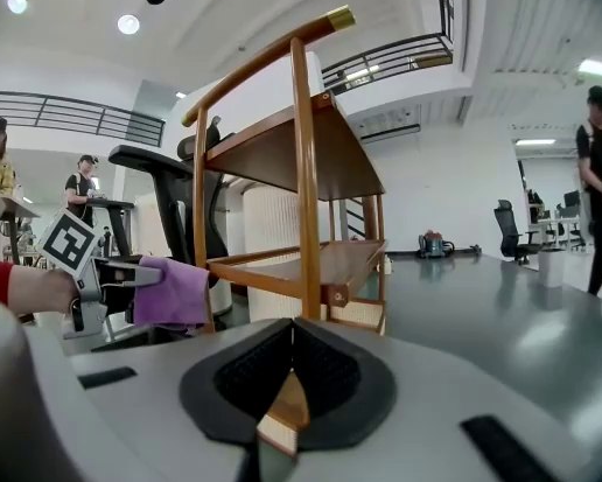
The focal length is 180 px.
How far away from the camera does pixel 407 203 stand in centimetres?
294.1

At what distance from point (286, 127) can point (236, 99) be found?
1.892m

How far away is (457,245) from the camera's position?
99.35 inches

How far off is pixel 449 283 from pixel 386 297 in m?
0.647

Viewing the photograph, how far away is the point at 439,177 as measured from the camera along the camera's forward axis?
2595 mm

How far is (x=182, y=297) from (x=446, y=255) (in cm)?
340.6

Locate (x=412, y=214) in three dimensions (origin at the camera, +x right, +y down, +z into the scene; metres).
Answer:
(2.035, -0.473, 2.914)

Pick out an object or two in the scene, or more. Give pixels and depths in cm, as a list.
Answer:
- cloth (170,293): 25.2 cm

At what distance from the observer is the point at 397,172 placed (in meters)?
2.976

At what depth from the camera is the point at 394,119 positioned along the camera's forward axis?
2499 millimetres

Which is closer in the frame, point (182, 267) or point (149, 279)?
point (149, 279)

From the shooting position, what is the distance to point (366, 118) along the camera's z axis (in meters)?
2.539

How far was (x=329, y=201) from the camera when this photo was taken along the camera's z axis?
80.5 centimetres

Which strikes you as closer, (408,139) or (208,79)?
(408,139)

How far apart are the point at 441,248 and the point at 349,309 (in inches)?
102.99

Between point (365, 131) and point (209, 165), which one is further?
point (365, 131)

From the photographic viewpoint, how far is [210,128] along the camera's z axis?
0.684 metres

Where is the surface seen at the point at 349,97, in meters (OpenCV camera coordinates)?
(0.750, -2.144, 2.153)
